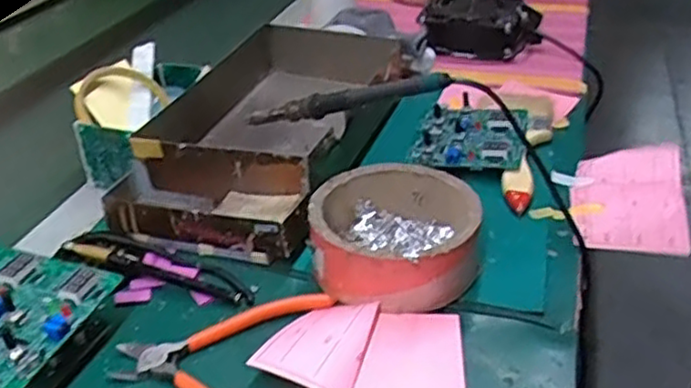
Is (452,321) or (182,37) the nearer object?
(452,321)

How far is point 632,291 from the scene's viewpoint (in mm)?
1415

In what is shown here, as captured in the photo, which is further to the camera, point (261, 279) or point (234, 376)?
point (261, 279)

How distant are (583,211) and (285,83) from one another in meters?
0.35

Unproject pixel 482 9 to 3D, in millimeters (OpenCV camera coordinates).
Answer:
(167, -224, 838)

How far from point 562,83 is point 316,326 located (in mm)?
465

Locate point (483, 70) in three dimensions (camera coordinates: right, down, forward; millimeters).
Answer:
(161, -144, 806)

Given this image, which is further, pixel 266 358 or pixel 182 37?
pixel 182 37

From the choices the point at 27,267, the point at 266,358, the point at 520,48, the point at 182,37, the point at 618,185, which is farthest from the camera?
the point at 182,37

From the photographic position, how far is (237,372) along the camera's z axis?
1.442ft

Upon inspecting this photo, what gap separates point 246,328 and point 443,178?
7.29 inches

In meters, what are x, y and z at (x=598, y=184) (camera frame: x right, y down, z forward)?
(0.220, -0.008, 0.600)

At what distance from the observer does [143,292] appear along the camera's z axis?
507 mm

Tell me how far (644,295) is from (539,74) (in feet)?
2.65

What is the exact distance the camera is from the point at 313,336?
43.6 cm

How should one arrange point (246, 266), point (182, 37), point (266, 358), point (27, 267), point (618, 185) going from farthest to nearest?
point (182, 37) > point (618, 185) > point (246, 266) > point (27, 267) > point (266, 358)

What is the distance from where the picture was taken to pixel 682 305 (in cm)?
146.7

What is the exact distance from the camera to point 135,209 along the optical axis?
53.5 centimetres

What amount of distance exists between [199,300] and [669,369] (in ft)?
3.96

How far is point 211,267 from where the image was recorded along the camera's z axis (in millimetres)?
519

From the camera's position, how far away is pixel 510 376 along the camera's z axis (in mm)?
432

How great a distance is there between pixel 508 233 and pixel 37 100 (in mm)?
545

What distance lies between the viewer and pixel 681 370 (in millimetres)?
1385
